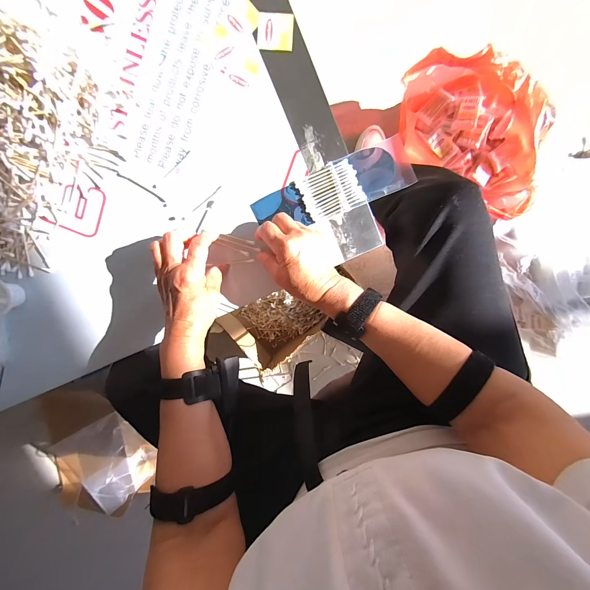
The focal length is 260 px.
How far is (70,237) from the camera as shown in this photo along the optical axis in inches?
14.60

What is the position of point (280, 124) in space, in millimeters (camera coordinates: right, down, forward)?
(-19, -223, 346)

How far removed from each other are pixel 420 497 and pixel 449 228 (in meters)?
0.295

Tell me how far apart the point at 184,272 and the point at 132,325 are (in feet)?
0.604

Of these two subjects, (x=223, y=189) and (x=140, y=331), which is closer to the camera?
(x=223, y=189)

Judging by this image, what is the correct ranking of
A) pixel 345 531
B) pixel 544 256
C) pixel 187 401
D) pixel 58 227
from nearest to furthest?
pixel 345 531, pixel 187 401, pixel 58 227, pixel 544 256

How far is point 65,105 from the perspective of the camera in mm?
317

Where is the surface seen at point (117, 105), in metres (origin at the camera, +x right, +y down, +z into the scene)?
(-0.230, -0.245, 0.341)

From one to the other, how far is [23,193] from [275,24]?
395 mm

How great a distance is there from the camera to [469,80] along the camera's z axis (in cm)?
64.9

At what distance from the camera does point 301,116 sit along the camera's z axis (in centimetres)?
34.3

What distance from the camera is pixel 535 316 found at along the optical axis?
0.639 m

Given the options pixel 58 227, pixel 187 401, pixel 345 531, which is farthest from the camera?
pixel 58 227

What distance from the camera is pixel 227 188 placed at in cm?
35.7

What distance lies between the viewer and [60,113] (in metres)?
0.318

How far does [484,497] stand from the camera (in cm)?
15.1

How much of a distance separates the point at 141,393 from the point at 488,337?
0.479 m

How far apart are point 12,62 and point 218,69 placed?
224mm

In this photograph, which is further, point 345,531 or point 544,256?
point 544,256

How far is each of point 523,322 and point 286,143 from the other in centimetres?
74.1

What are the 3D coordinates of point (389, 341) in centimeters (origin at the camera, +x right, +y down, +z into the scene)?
(9.9, 4.9, 27.8)

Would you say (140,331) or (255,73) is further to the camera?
(140,331)

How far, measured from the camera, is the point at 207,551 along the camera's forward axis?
9.29 inches
